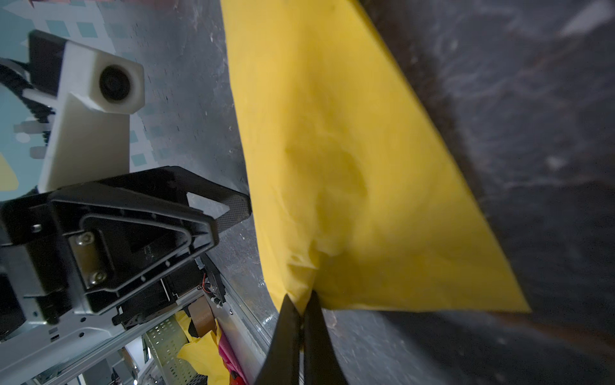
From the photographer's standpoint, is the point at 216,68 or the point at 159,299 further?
the point at 159,299

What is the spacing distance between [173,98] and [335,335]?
0.248m

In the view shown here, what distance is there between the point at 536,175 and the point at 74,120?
19.3 centimetres

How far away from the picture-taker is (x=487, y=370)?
6.1cm

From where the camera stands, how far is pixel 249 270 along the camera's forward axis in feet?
0.717

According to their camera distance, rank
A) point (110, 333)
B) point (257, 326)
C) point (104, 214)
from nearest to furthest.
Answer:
point (104, 214) < point (257, 326) < point (110, 333)

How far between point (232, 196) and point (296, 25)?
0.122 m

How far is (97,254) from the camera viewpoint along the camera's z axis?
121mm

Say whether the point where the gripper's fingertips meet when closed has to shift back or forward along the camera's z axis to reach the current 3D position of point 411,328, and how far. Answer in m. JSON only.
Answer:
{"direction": "back", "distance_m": 0.017}

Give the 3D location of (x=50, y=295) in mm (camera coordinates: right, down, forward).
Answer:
(-140, 58, 119)

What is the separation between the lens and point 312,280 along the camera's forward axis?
0.086m

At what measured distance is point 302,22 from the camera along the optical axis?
5.4 centimetres

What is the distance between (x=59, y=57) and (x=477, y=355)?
215mm

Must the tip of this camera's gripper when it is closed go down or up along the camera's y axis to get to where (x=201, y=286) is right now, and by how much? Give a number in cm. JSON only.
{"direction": "down", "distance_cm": 13.5}

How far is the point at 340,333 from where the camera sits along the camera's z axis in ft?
0.388

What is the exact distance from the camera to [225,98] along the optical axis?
0.132 meters

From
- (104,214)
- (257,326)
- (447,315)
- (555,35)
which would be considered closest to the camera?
(555,35)

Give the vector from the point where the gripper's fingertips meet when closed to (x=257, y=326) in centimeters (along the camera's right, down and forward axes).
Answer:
(-5.5, 11.7, 17.6)

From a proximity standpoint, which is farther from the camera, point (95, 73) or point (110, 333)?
point (110, 333)

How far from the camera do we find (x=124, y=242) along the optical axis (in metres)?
0.125

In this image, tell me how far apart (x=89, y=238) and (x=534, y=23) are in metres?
0.182

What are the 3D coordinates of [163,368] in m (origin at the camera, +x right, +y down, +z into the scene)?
(-0.418, 0.522, 0.649)

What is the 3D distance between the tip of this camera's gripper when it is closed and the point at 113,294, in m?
0.111

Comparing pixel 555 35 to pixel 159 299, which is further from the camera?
pixel 159 299

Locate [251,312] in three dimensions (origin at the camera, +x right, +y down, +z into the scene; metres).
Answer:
(-0.064, 0.154, 0.275)

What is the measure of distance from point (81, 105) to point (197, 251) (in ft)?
0.333

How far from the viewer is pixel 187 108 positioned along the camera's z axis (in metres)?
0.199
